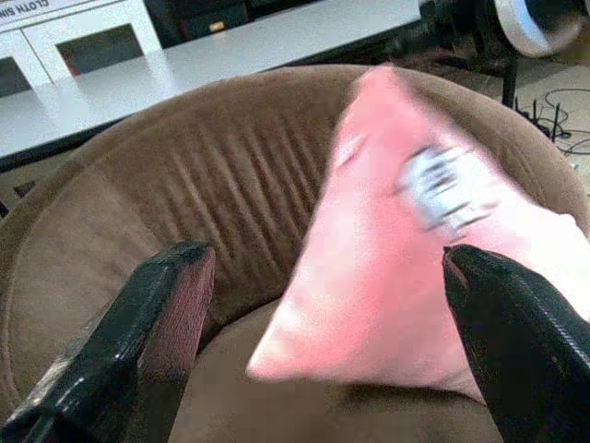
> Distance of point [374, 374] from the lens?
0.330 meters
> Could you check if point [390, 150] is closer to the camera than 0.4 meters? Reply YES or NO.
YES
